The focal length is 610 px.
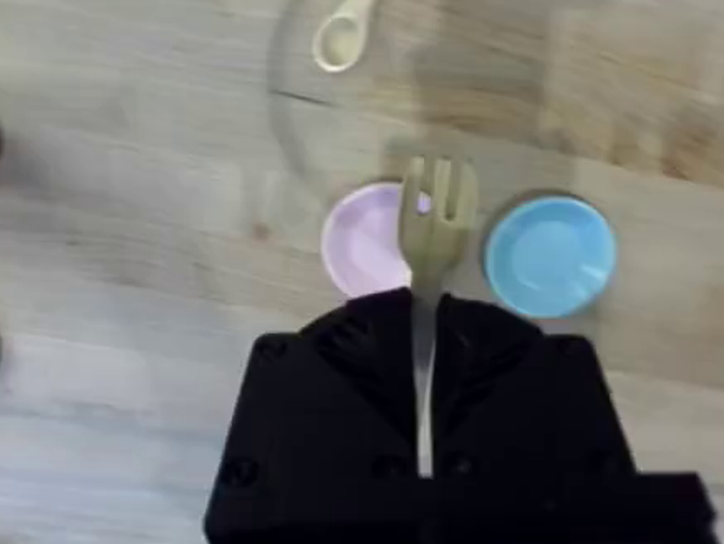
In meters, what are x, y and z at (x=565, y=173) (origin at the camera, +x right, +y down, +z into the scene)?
(0.121, -0.059, 0.351)

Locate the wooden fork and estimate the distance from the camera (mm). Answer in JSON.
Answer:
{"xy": [436, 219], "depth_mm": 194}

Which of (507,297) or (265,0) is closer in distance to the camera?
(265,0)

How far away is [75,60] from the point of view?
0.34 metres

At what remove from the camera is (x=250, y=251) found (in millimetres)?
381

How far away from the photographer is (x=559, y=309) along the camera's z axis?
14.72 inches

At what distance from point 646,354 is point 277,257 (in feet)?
0.83

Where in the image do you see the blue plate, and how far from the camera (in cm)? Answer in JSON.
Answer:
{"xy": [547, 254], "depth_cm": 36.6}

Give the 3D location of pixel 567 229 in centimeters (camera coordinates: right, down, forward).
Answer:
(12.5, -2.6, 35.9)

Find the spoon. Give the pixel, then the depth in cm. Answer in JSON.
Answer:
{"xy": [348, 25], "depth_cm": 32.4}

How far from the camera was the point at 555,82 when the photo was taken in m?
0.33

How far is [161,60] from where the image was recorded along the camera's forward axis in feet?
1.12

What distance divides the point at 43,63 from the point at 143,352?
0.597 feet

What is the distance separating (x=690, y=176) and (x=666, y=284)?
0.233 ft

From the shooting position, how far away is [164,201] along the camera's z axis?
0.37 m

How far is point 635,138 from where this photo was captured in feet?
1.12

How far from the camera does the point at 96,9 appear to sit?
33.2 centimetres

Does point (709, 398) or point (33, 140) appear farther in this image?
point (709, 398)

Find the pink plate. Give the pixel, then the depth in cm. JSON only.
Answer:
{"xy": [366, 239], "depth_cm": 36.8}

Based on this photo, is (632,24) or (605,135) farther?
(605,135)

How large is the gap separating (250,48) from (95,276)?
17.2cm
